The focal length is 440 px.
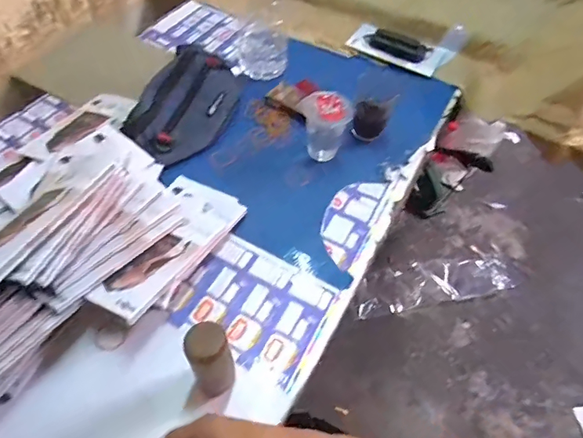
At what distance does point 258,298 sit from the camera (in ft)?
1.79

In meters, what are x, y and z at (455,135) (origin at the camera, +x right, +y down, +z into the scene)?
(0.581, -0.295, 1.550)

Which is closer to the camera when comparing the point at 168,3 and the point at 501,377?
the point at 168,3

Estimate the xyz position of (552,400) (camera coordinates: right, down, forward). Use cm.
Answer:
(78.0, 54.1, 130.8)

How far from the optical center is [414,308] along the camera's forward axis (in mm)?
1444

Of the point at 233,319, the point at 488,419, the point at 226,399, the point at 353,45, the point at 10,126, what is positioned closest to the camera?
the point at 226,399

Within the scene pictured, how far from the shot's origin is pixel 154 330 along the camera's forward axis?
0.51 meters

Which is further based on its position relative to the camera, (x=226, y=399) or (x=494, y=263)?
(x=494, y=263)

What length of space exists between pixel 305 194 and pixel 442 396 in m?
0.95

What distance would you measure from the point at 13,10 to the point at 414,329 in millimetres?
1297

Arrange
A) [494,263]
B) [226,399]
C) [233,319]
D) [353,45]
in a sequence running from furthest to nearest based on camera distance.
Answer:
[494,263] → [353,45] → [233,319] → [226,399]

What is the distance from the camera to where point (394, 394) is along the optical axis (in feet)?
4.46

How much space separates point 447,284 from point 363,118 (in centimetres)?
96.4

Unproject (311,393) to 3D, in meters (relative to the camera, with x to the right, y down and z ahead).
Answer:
(0.062, 0.544, 1.366)

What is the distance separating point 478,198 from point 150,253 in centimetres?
151.7

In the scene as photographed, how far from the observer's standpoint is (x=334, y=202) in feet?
2.10

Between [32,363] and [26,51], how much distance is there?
56.2 cm

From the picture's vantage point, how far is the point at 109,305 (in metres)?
0.46

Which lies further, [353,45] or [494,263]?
[494,263]

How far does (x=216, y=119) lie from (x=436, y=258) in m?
1.11

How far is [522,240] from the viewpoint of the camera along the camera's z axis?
1654 mm

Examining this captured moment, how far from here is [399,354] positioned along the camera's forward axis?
54.15 inches

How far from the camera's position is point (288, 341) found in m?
0.52
